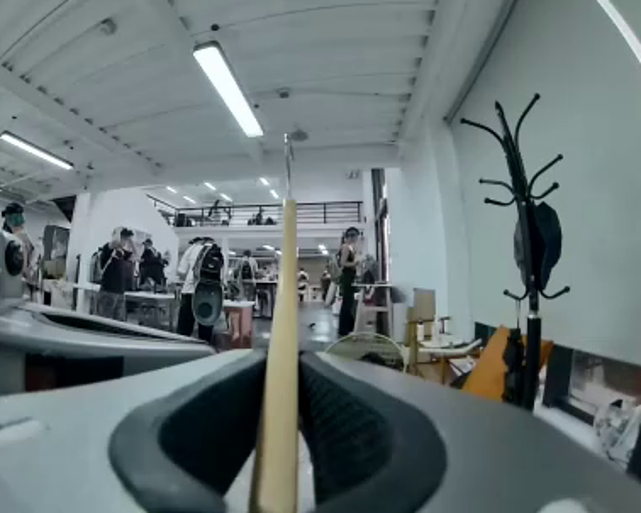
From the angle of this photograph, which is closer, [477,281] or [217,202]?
[477,281]

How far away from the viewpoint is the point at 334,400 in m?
0.085

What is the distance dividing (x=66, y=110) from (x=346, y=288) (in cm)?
441.8

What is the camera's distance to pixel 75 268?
3.754 m

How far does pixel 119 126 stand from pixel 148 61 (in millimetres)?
1358

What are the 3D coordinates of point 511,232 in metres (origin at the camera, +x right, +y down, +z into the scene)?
(1.246, -0.125, 1.499)

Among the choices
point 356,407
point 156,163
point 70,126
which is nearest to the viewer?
point 356,407

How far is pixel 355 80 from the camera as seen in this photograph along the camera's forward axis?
2.104 meters

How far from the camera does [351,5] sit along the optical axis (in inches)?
51.60

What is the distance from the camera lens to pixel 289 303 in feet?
0.417

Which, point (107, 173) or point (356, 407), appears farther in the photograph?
point (107, 173)

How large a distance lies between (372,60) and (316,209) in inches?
109.45

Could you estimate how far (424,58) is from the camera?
5.789 feet

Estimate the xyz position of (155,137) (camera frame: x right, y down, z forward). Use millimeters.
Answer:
(-2220, -1586, 2786)

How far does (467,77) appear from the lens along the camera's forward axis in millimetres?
1659

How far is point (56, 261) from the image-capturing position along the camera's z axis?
380.5 centimetres

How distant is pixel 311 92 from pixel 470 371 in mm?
2622

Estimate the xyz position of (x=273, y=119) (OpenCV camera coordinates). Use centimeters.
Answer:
(-51.7, -159.5, 267.2)

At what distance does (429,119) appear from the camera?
2296 mm

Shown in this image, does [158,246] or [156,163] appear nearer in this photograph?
[156,163]

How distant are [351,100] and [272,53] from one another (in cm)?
102.0

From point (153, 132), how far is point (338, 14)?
2696 millimetres

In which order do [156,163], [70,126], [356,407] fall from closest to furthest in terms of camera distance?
[356,407] < [70,126] < [156,163]
